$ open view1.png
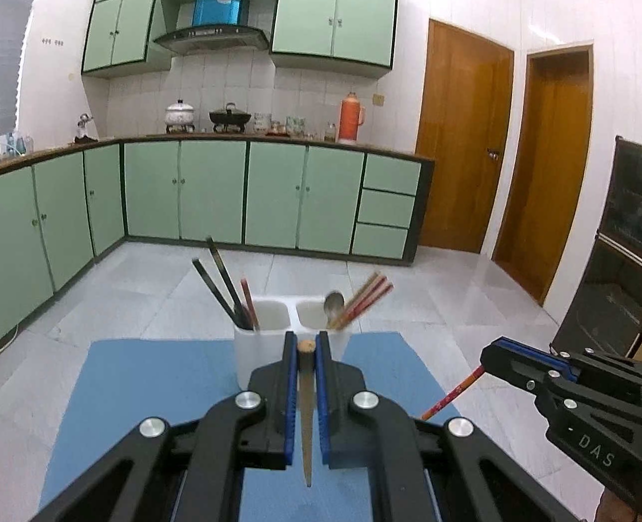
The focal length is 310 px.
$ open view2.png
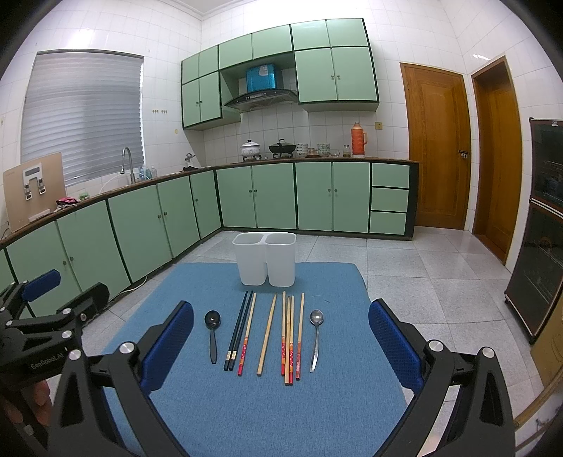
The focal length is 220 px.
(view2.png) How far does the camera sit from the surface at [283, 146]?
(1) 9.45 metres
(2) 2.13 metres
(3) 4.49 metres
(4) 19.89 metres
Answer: 2
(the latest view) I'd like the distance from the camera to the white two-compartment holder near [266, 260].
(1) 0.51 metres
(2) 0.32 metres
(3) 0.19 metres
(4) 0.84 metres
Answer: 1
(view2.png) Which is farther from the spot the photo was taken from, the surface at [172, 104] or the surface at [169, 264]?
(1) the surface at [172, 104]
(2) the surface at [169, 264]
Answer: 1
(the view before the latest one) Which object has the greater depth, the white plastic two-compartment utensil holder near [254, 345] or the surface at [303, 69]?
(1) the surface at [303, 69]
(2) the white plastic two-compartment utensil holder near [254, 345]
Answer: 1
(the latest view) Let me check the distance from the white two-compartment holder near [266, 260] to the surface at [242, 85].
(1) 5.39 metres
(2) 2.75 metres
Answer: 2
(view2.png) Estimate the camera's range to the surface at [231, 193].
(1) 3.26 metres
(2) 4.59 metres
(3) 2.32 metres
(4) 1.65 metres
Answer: 3
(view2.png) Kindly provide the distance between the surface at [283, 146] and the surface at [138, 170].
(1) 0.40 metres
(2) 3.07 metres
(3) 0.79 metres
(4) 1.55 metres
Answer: 4
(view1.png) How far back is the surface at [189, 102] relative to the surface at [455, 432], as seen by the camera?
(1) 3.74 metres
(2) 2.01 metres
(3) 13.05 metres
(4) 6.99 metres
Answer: 2
